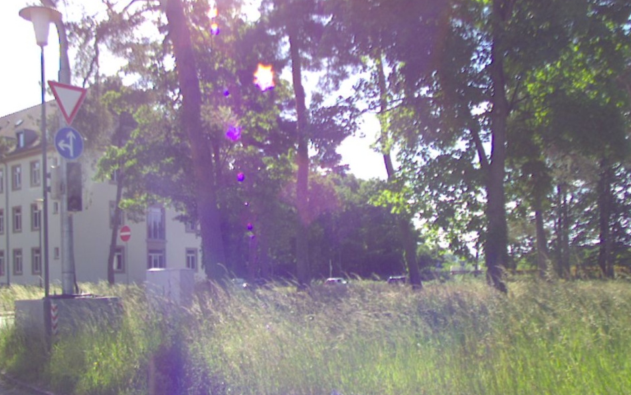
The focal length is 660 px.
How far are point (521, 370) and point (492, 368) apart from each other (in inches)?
7.4

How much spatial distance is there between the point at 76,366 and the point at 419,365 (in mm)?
4907

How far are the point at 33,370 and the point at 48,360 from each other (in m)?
0.28

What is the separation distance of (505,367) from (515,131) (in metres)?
16.5

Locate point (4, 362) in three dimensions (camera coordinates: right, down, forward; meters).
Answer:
(-4.89, 2.49, 9.81)

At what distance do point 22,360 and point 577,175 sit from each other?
46009 millimetres

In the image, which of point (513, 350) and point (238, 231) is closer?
point (513, 350)

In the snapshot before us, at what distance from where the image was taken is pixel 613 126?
18781mm

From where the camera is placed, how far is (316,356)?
19.2ft

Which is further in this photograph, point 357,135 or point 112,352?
point 357,135

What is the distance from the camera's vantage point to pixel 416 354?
18.1ft

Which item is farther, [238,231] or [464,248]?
[238,231]

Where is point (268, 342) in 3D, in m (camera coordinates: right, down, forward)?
(-0.43, 1.28, 5.94)

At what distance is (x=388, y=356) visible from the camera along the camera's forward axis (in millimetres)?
5746

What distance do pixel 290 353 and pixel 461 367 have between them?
5.60ft

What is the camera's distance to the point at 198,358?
20.9ft

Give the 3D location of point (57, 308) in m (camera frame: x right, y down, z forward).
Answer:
(-3.62, 1.51, 8.90)

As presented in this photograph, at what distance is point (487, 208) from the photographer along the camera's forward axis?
22.1m

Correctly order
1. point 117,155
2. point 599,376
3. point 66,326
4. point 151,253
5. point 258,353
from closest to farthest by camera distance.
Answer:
point 599,376 → point 258,353 → point 66,326 → point 117,155 → point 151,253

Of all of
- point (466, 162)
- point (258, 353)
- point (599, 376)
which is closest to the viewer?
point (599, 376)

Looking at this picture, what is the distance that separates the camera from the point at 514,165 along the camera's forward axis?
851 inches

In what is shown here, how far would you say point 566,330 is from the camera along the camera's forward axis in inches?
189

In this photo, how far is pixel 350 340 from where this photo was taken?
240 inches
